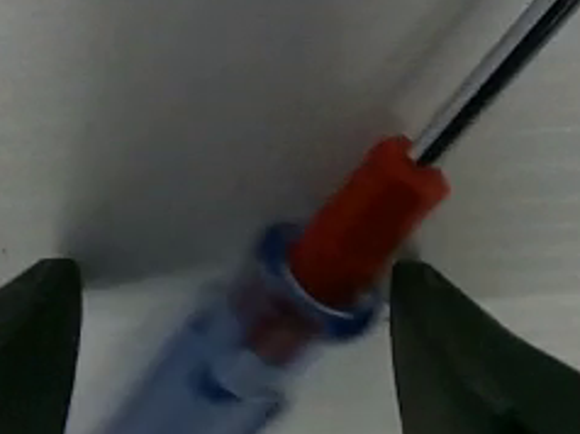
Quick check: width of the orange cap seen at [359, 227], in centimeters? roughly 1.1 centimeters
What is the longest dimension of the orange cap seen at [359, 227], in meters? roughly 0.024 meters
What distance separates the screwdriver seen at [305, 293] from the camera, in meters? roughly 0.136 meters
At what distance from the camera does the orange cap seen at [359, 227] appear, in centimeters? roughly 13.2 centimeters
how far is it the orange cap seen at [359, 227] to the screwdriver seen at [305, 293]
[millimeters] roughly 13 millimeters
